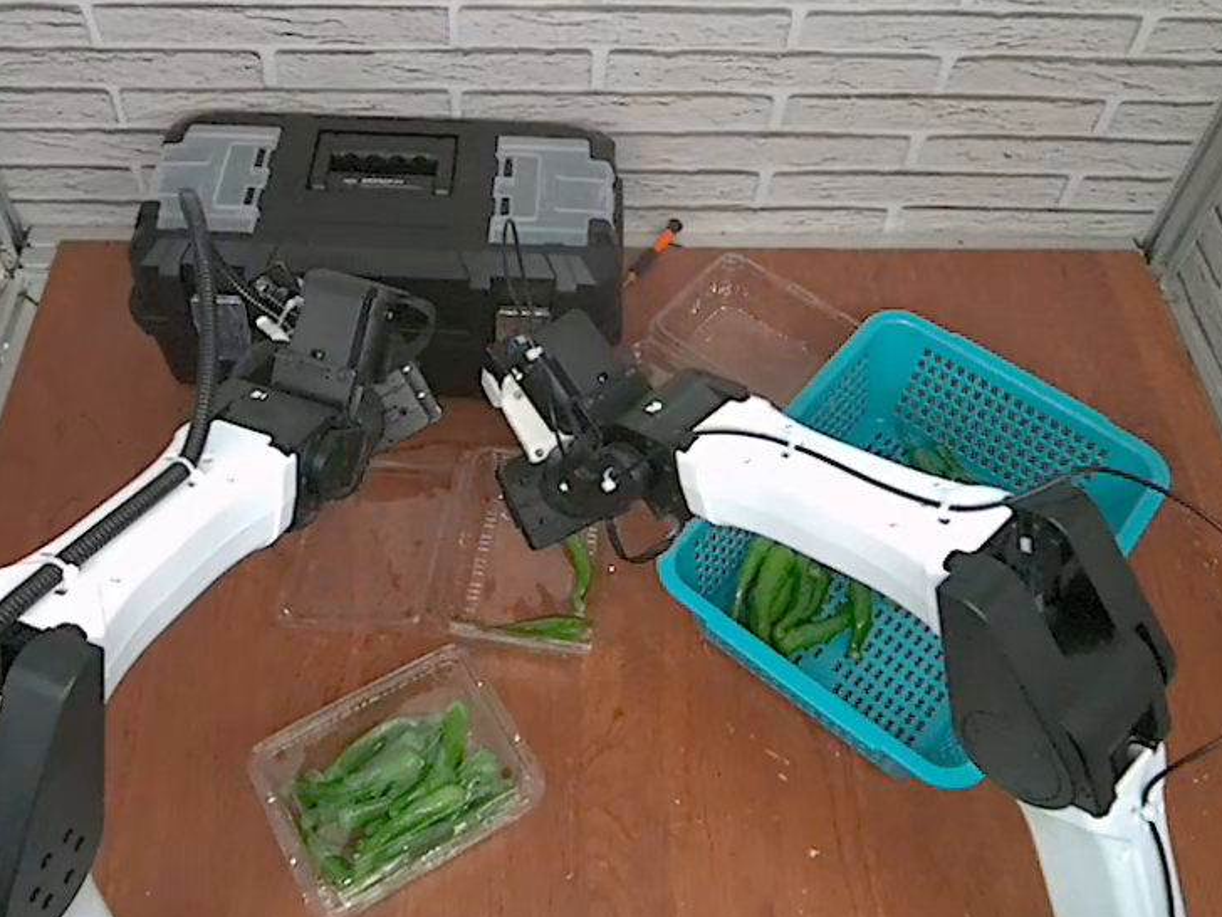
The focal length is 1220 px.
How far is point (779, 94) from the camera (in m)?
1.148
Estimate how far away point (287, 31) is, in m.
1.092
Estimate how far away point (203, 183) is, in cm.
101.9
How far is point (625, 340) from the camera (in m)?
1.061
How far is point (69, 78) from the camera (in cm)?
112.7
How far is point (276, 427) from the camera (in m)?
0.647
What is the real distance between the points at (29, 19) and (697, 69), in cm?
60.3
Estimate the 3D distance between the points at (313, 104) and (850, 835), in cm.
77.8
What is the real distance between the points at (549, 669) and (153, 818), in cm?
31.0
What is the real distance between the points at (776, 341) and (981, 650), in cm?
65.7
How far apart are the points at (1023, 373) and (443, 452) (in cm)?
48.3
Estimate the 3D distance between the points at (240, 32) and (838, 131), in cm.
57.1
